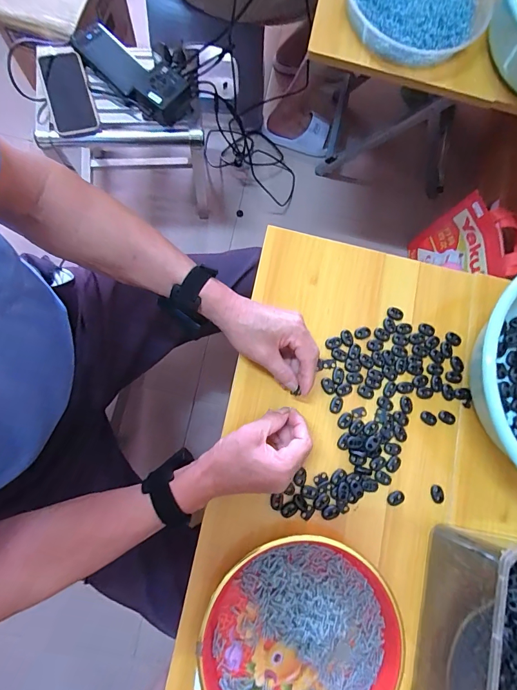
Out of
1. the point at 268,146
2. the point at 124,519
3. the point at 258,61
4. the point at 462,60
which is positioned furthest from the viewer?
the point at 268,146

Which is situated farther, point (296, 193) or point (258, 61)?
point (296, 193)

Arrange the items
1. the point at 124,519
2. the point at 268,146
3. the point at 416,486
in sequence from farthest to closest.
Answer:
the point at 268,146
the point at 416,486
the point at 124,519

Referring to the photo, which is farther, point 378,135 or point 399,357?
point 378,135

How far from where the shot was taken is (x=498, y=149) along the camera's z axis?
2.755 feet

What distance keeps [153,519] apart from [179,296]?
0.237 meters

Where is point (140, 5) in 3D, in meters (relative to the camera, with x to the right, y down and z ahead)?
(-0.320, -0.919, 0.972)

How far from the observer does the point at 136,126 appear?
2.124ft

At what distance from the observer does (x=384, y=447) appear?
44.8cm

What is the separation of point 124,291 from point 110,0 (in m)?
0.678

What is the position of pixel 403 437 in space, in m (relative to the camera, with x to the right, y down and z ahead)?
(0.181, 0.115, 0.448)

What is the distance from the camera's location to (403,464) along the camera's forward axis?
0.444 m

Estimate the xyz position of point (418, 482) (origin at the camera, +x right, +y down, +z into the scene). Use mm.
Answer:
(198, 170, 444)

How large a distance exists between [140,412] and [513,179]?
1059 millimetres

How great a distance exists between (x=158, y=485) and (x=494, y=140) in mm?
1011

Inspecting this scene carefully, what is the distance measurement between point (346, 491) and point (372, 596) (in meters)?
0.117

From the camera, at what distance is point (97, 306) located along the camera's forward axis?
1.737 feet

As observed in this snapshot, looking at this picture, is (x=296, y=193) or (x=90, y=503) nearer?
(x=90, y=503)

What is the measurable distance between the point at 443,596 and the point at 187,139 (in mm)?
798

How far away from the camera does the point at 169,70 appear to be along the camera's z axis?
61.5 cm

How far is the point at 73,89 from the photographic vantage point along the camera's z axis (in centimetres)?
61.9

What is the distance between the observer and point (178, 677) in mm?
399

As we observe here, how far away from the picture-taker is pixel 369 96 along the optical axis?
0.959 meters
